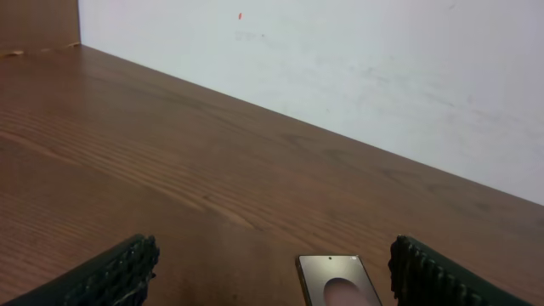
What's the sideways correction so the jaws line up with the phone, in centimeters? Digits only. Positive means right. 6.2
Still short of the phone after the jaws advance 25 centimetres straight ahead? nope
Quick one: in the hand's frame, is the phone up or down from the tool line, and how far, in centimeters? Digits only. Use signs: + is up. -16.7
